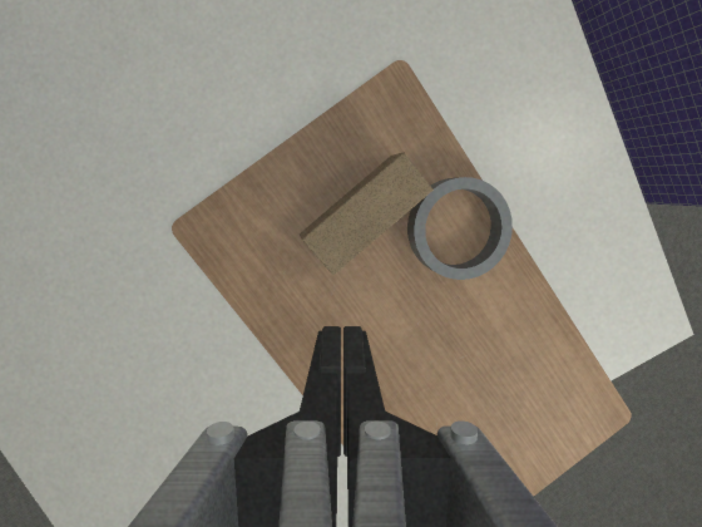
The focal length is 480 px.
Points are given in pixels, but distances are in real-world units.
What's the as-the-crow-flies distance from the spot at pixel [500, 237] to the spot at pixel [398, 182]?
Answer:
12.3 cm.
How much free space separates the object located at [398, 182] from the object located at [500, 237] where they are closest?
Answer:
0.5 cm.
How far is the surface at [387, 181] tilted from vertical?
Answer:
90 degrees.
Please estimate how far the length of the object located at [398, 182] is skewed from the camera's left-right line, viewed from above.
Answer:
40 degrees.
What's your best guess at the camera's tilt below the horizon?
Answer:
77 degrees.
